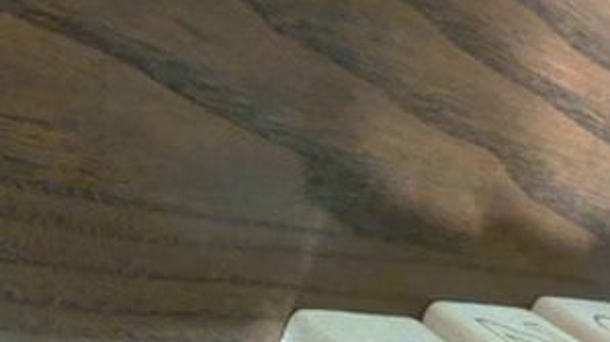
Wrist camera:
Checking: how far is the spot at pixel (199,189) from my camera right now? Give it in centimetres. -> The depth is 10 centimetres.
Estimate the distance from the camera to the spot at pixel (258,252). Give it in centimetres. -> 11 centimetres or so.
Distance from camera: which is greater, the spot at pixel (86,230) or the spot at pixel (527,291)? -> The spot at pixel (527,291), it's more distant.
depth of the spot at pixel (279,136)
Give it in centimetres. -> 10 centimetres or so.
the depth at the spot at pixel (367,214)? Give it in centimetres. -> 11 centimetres or so.
Camera-to-spot at pixel (181,263) range? Give it in centimetres. -> Looks like 10 centimetres.
